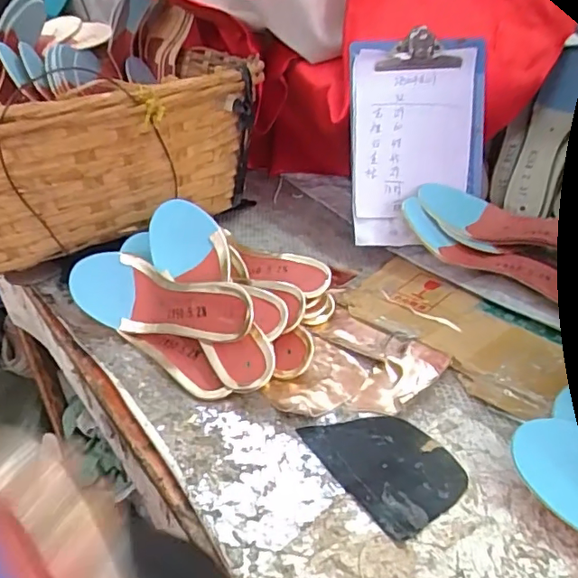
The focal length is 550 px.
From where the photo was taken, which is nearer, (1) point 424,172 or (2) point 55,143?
(2) point 55,143

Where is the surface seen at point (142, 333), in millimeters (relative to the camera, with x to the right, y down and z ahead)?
(-139, 42, 523)

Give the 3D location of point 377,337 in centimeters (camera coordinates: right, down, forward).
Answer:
(8.1, 4.5, 50.9)

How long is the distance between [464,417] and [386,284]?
18.3cm

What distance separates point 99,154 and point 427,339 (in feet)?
1.151

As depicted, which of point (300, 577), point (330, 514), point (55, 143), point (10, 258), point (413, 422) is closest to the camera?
point (300, 577)

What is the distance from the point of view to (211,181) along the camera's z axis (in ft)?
2.028

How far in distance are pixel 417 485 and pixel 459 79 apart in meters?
0.410

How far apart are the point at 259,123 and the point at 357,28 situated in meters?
0.247

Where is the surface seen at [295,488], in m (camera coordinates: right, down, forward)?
(0.005, 0.138, 0.382)

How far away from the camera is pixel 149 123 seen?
0.518 metres

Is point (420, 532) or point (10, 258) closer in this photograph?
point (420, 532)

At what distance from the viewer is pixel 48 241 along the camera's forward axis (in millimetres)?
570

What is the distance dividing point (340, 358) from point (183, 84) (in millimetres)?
292

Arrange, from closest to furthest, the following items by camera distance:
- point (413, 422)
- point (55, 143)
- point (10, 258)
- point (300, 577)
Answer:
1. point (300, 577)
2. point (413, 422)
3. point (55, 143)
4. point (10, 258)

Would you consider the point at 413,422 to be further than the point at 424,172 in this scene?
No

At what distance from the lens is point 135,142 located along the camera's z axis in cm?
52.9

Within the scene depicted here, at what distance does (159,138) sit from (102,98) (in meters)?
0.071

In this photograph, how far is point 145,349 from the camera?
0.520 meters

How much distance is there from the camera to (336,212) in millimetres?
724

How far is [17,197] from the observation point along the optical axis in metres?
0.519

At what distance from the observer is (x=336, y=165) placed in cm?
81.2

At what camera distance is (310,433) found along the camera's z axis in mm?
424
